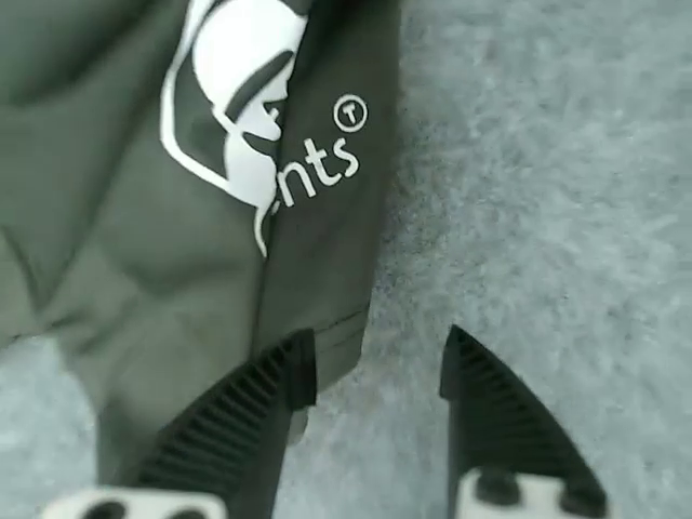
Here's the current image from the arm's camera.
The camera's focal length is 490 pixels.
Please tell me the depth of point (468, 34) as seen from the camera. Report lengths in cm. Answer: 18.2
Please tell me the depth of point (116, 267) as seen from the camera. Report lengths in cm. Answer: 17.9
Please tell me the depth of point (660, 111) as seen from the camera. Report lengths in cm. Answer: 17.8
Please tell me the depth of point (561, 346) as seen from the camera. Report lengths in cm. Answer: 18.6
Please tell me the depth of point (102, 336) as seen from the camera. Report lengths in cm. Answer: 18.5
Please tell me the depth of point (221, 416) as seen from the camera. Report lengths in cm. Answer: 9.7
